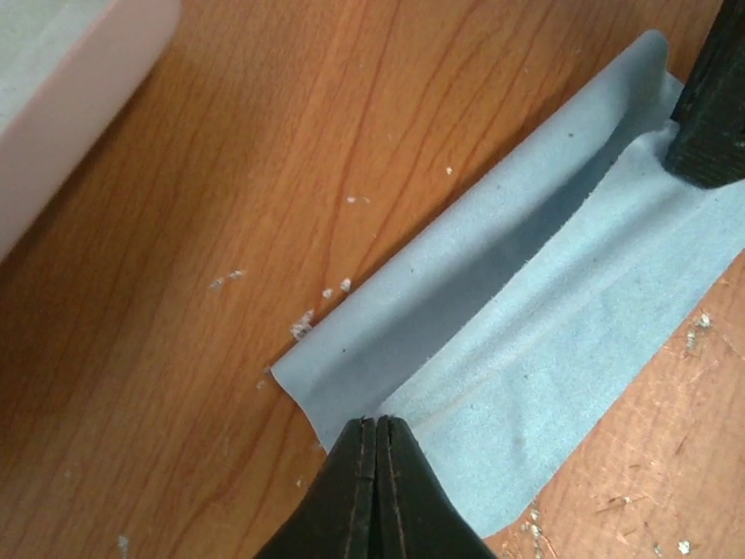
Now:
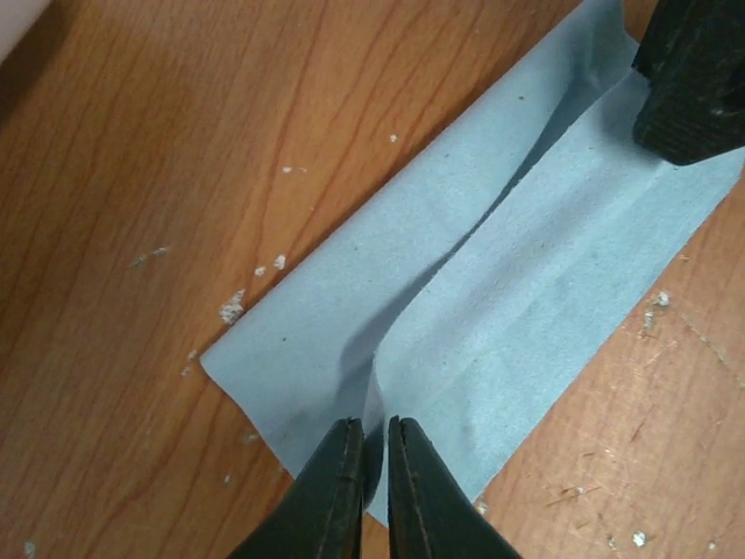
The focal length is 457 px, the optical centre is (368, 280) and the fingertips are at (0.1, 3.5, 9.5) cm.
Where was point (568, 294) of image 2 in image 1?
[613, 316]
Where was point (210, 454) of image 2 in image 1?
[283, 460]
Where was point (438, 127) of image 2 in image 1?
[490, 161]
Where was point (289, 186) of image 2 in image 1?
[353, 215]
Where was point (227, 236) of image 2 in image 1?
[297, 261]
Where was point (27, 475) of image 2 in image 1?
[120, 476]
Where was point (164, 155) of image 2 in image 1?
[239, 186]
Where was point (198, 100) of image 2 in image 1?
[269, 136]
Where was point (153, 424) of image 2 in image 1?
[231, 432]
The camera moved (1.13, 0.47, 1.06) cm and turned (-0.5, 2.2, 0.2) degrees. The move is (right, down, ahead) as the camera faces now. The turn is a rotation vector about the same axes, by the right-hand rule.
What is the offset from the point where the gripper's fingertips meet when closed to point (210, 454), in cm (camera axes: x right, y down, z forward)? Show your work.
Same point in image 1: (283, 460)
Lens distortion: small
Without the rotation = (283, 460) rotated by (0.5, -2.2, -0.2) degrees = (266, 457)
Disparity in x = 266 - 210 = 56 px
Pixels from centre = 266 - 368 = -102 px
Depth = (focal length × move right - pixels from centre × move ahead) / disparity = (457 × 1.13 - (-102) × 1.06) / 56 = (516.41 - (-108.12)) / 56 = 624.53 / 56 = 11.2 cm
Right of the camera = (x - centre x) × depth / focal length = (210 - 368) × 11.2 / 457 = -3.9 cm
Down from the camera = (y - centre y) × depth / focal length = (454 - 280) × 11.2 / 457 = 4.3 cm
Offset = (right, down, depth) - fingertips = (-3.9, 4.3, 11.2) - (0.1, 3.5, 9.5) = (-4.0, 0.8, 1.7) cm
Between the fingers? maybe
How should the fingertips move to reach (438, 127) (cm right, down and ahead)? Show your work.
Same point in image 1: (490, 161)
Lens distortion: small
Without the rotation = (490, 161) rotated by (0.5, -2.2, -0.2) degrees = (471, 157)
Disparity in x = 471 - 438 = 33 px
Pixels from centre = 471 - 368 = 103 px
Depth = (focal length × move right - pixels from centre × move ahead) / disparity = (457 × 1.13 - 103 × 1.06) / 33 = (516.41 - 109.18) / 33 = 407.23 / 33 = 12.3 cm
Right of the camera = (x - centre x) × depth / focal length = (438 - 368) × 12.3 / 457 = 1.9 cm
Down from the camera = (y - centre y) × depth / focal length = (127 - 280) × 12.3 / 457 = -4.1 cm
Offset = (right, down, depth) - fingertips = (1.9, -4.1, 12.3) - (0.1, 3.5, 9.5) = (1.8, -7.6, 2.8) cm
Between the fingers? no
